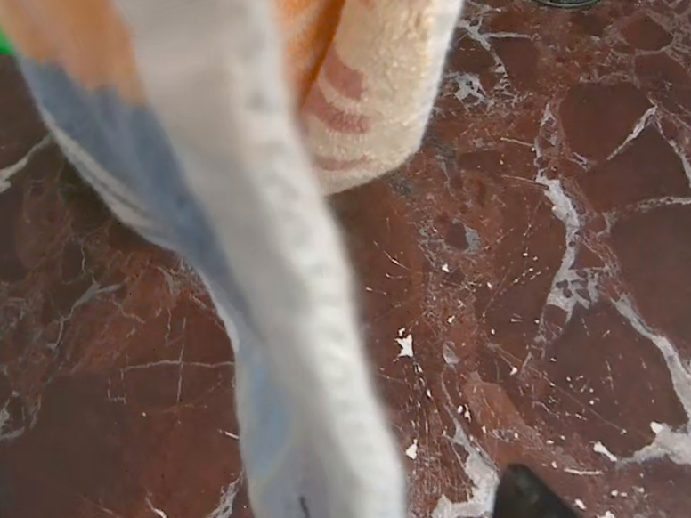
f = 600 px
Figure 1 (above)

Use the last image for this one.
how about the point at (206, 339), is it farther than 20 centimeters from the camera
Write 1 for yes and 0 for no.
1
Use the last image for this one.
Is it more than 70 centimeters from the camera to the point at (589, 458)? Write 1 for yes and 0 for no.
0
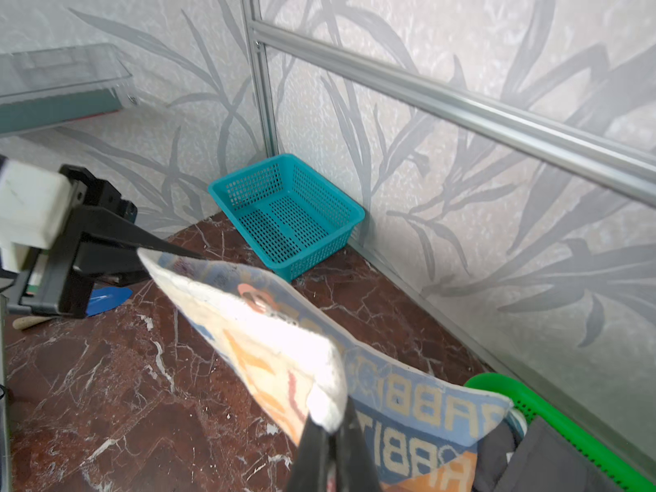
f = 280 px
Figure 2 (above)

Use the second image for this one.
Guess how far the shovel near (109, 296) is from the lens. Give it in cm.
62.0
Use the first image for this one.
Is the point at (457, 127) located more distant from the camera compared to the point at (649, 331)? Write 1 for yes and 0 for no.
1
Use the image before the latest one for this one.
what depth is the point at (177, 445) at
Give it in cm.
32.0
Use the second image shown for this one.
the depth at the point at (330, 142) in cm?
67.0
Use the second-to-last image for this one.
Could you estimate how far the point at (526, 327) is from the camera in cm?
36.0
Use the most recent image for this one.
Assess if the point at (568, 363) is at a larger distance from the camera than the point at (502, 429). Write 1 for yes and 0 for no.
1
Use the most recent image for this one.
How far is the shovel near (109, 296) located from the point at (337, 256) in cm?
52.5
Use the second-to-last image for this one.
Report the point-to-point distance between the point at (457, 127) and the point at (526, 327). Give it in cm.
13.5
